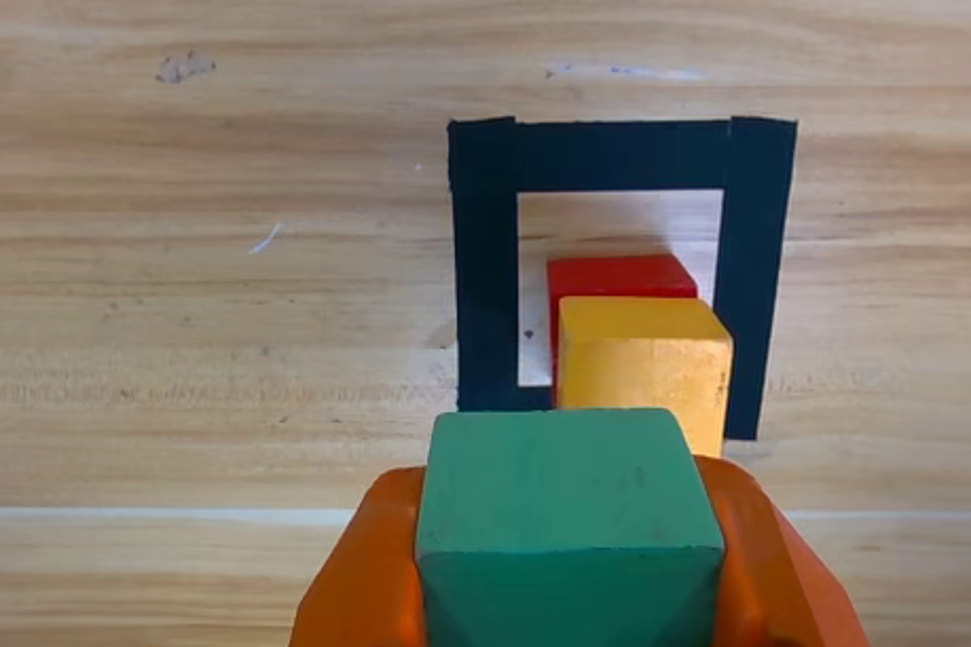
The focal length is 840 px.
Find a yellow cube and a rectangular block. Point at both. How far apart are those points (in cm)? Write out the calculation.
Yellow cube: at (631, 354), depth ≈ 19.0 cm
Rectangular block: at (572, 544), depth ≈ 11.4 cm
Offset across the image ≈ 4.0 cm
Depth offset = 19.0 - 11.4 = 7.6 cm
Distance = sqrt(offset across the image^2 + depth offset^2) = sqrt(4.0^2 + 7.6^2) = 8.6 cm
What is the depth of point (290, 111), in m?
0.24
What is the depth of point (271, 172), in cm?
25.2
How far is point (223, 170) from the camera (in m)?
0.25
